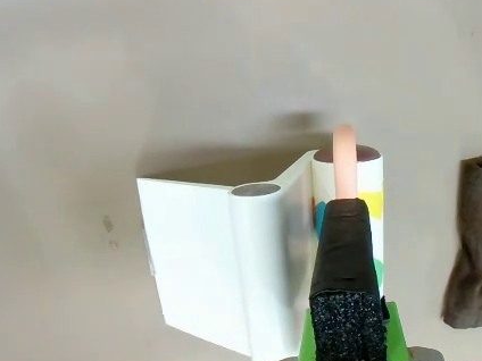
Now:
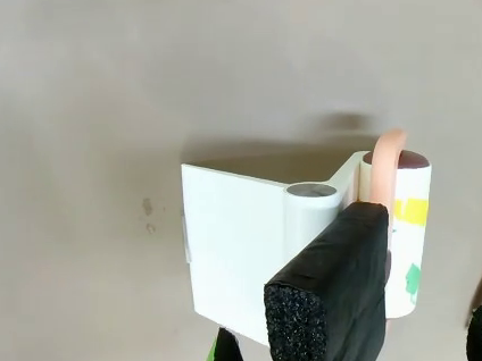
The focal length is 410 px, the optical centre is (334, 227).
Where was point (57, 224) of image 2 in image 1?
[24, 247]
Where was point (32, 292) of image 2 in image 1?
[7, 315]
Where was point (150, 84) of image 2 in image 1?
[100, 103]
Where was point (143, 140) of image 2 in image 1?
[98, 158]
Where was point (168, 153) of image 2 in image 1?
[123, 169]
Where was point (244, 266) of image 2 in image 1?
[204, 273]
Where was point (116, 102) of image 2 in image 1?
[69, 123]
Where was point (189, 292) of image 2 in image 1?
[157, 303]
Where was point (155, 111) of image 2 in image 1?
[106, 129]
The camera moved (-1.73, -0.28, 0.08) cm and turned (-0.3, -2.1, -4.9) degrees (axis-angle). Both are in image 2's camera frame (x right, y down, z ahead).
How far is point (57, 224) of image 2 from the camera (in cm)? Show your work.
Match in image 1: (24, 247)
Lens distortion: too large to triangulate
Depth by eye ≈ 21.2 cm
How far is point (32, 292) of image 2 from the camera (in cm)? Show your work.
Match in image 1: (7, 315)
Lens distortion: too large to triangulate
Depth by eye ≈ 21.8 cm
